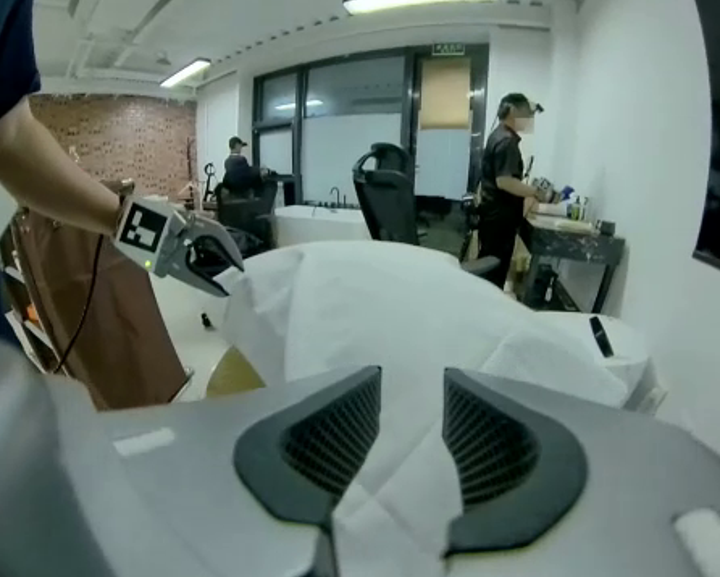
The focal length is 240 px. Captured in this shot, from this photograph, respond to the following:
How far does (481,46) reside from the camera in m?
1.640

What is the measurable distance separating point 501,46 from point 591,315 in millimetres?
2590

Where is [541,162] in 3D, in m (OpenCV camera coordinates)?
(1.611, -1.115, 1.602)

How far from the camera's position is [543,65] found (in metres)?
1.273

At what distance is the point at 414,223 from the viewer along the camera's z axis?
797 millimetres

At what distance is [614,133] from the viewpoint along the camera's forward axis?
0.728m

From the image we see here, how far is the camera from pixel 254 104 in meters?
3.214

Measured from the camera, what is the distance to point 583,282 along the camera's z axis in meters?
1.164

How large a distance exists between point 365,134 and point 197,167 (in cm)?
315.6

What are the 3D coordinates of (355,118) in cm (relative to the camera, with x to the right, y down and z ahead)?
(-13.6, -213.9, 267.8)

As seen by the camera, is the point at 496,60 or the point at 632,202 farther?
the point at 496,60

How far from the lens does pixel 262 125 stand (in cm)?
328.4

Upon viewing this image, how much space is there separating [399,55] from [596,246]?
9.851ft

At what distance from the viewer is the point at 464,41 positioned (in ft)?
5.329

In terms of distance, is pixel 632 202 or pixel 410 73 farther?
pixel 410 73

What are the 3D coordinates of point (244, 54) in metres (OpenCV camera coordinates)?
(-1.958, -3.326, 2.587)

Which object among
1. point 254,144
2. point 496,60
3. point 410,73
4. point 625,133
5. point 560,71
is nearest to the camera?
point 625,133

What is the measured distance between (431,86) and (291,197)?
2.526 meters

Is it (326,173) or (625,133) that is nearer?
(625,133)

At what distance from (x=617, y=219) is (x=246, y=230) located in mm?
2424

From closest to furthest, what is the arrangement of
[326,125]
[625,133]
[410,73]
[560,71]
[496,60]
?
1. [625,133]
2. [560,71]
3. [496,60]
4. [410,73]
5. [326,125]

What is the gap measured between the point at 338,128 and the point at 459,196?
1.843 m

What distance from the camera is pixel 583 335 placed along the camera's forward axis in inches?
28.67
